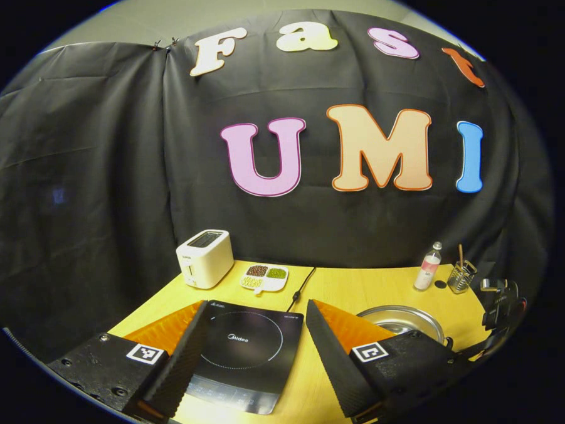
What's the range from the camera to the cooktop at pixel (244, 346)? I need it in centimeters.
It's about 31.3 cm away.
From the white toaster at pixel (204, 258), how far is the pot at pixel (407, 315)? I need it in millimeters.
Approximately 574 mm.
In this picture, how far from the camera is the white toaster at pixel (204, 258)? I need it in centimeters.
I'd estimate 52.8 cm.
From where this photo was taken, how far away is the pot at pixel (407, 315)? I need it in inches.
The pot at pixel (407, 315) sits about 13.7 in away.
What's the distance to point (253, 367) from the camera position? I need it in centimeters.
Roughly 26.0 cm from the viewpoint.
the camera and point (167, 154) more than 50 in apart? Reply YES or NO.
NO.
